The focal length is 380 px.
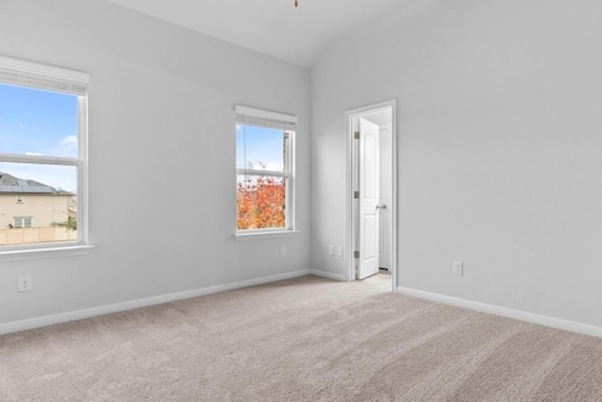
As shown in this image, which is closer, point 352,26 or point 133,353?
point 133,353

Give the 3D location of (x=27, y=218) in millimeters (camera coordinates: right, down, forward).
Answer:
(-2160, 139, 3043)

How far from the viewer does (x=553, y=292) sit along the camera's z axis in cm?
295

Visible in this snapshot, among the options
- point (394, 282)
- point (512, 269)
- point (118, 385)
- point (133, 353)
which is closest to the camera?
point (118, 385)

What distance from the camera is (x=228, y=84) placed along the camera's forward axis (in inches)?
161

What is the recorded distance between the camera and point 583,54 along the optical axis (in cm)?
276

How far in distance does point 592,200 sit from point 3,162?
14.4 ft

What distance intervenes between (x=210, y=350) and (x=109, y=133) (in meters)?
2.04

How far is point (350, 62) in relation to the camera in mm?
4418

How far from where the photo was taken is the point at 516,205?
124 inches

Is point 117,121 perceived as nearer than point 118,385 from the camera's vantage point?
No

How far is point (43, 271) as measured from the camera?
302 cm

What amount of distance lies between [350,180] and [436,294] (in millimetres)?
1589

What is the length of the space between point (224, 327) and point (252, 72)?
109 inches

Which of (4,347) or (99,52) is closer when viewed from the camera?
(4,347)

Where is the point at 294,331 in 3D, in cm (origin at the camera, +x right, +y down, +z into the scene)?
(-5, 99, 290)

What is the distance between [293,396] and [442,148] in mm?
2643

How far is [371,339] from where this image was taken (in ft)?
8.99

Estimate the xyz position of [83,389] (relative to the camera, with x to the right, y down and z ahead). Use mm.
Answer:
(-1160, 1004, 2062)

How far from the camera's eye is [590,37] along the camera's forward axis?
8.95ft

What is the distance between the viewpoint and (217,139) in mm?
4008

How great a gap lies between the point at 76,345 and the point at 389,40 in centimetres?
392

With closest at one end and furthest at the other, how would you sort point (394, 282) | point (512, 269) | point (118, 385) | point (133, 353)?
1. point (118, 385)
2. point (133, 353)
3. point (512, 269)
4. point (394, 282)
